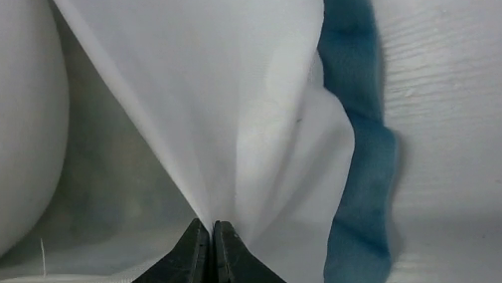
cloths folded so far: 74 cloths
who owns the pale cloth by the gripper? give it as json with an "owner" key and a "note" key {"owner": null, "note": "can't tell from the photo who owns it"}
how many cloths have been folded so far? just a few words 74 cloths
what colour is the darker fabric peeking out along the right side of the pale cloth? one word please teal
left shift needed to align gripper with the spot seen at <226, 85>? no
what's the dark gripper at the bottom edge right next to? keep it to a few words the white cloth
